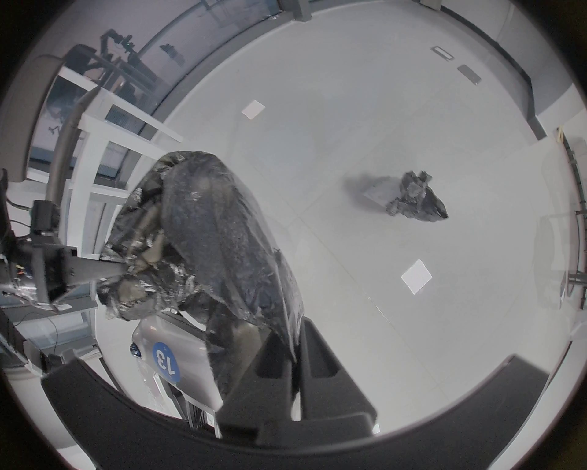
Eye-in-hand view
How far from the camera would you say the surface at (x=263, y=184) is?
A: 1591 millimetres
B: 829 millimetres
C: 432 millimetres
C
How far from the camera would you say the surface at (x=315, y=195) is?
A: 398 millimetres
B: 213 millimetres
A
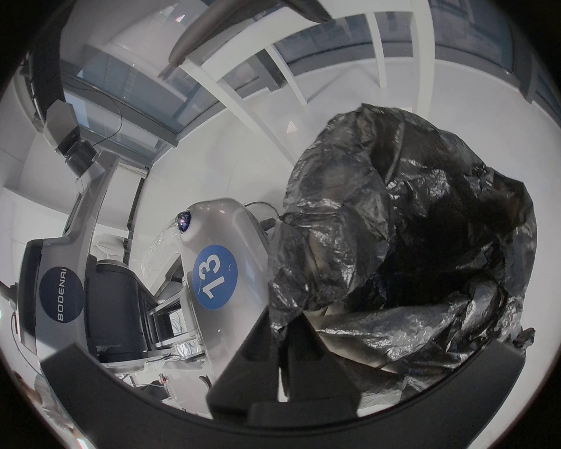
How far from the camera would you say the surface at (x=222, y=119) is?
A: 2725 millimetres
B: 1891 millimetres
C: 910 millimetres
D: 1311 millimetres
C
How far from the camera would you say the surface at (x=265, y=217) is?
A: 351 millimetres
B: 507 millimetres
B
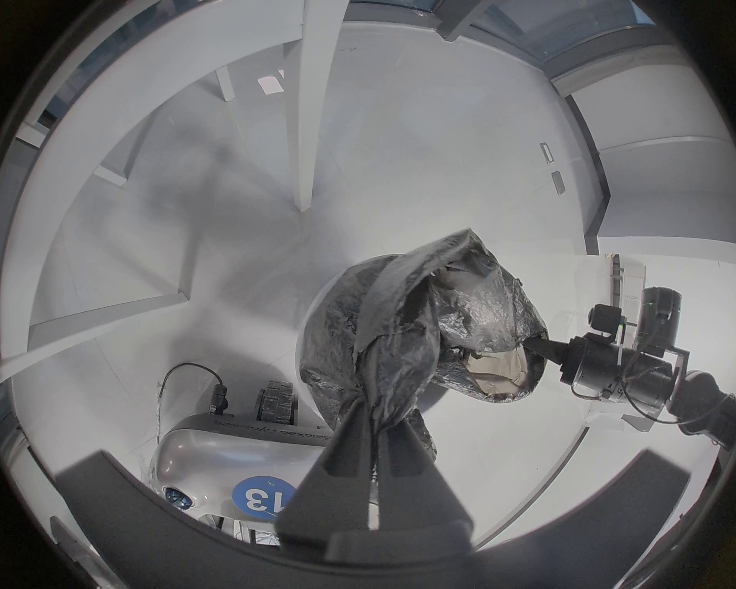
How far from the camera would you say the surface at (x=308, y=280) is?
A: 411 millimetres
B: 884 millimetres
A
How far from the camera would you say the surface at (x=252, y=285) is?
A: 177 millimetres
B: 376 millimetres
B
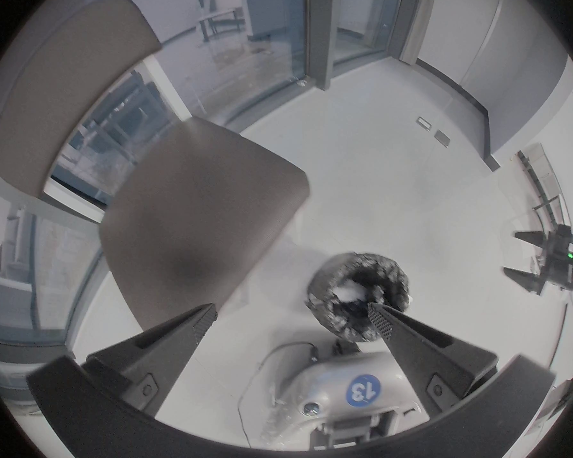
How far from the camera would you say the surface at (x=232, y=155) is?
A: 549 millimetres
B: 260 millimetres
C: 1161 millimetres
B
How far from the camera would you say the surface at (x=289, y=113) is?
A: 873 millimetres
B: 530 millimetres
A
